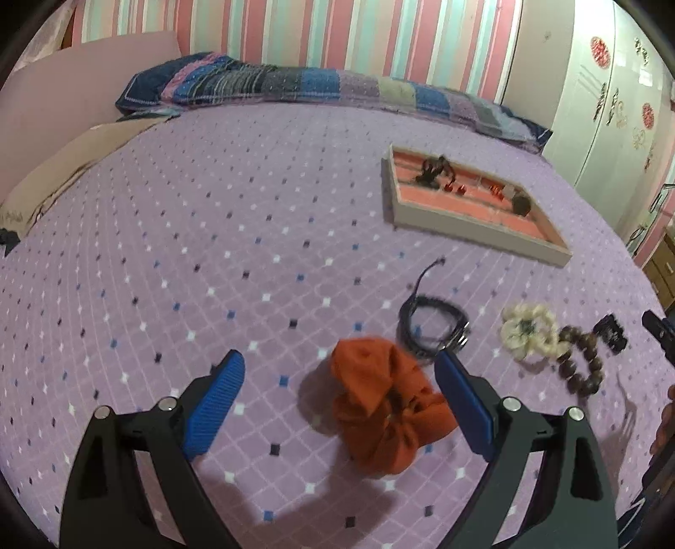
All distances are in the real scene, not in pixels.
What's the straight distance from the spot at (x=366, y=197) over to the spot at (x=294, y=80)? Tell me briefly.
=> Just about 34.8 inches.
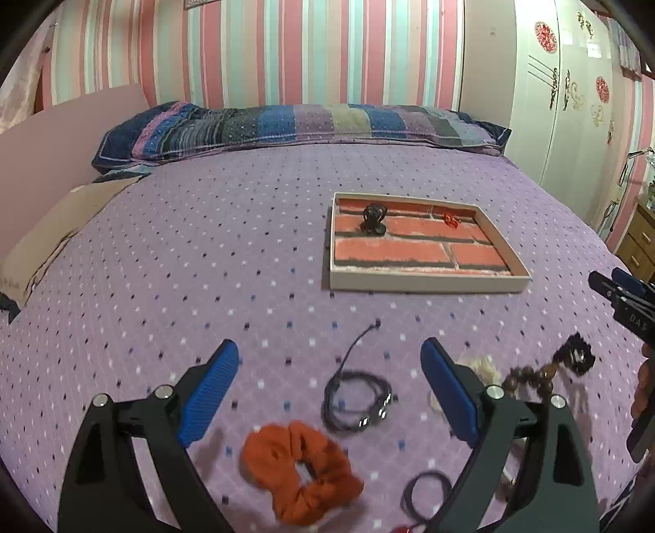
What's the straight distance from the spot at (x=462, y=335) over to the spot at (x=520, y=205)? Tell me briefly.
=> Just about 23.4 inches.
